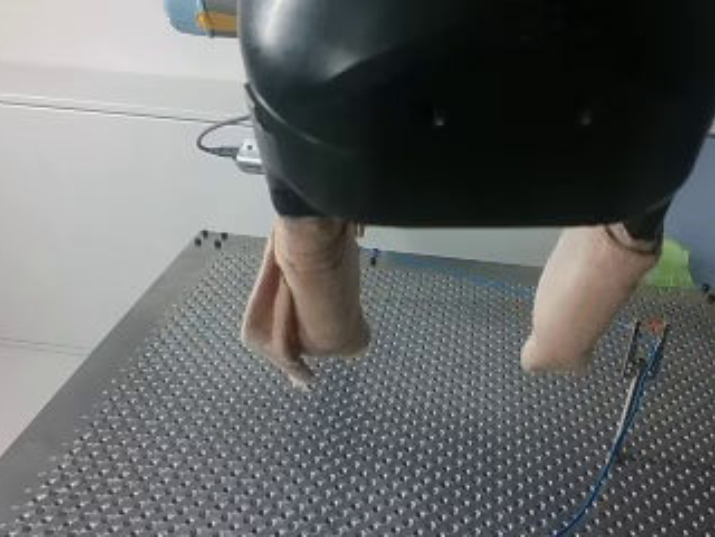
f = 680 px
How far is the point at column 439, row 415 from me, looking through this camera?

I'd estimate 726 millimetres.

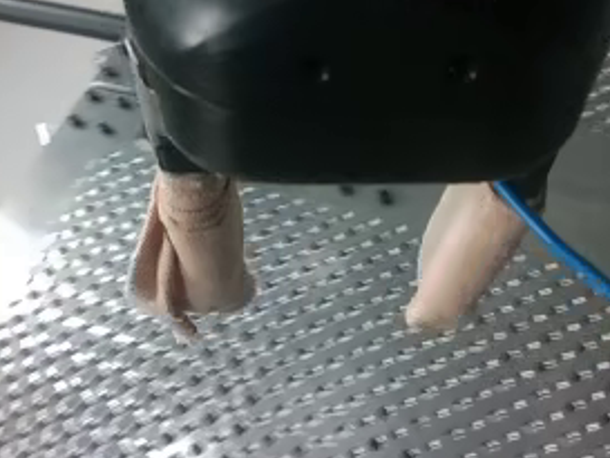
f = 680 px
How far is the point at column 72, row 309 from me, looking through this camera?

I'd estimate 472 millimetres.

